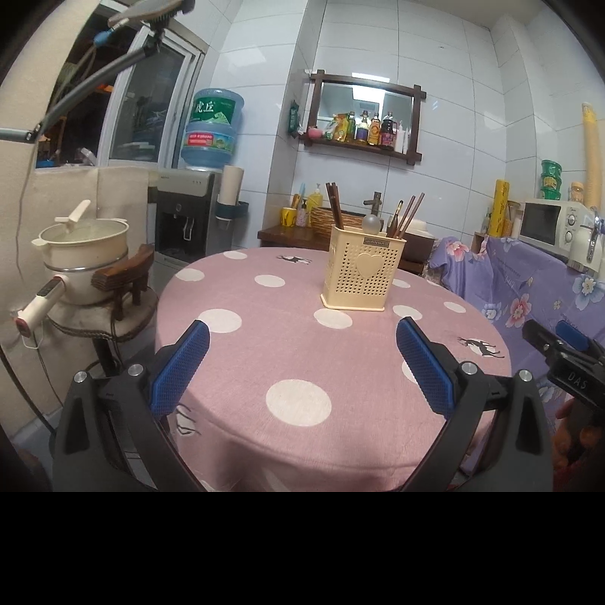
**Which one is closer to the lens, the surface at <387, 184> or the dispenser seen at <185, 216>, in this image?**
That's the dispenser seen at <185, 216>.

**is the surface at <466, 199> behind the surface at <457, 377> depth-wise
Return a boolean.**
true

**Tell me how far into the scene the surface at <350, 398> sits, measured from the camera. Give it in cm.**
Close to 22.5 cm.

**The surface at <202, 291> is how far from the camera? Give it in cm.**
It's about 42.3 cm away.

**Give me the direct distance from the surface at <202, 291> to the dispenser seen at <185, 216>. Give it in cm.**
I'd say 64.7 cm.

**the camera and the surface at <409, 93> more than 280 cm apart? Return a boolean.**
false

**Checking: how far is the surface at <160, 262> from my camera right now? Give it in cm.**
That's 100.2 cm.

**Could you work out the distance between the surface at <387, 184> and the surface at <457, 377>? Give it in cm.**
approx 145.7 cm

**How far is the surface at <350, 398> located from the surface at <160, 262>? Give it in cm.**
Best guess: 109.7 cm.

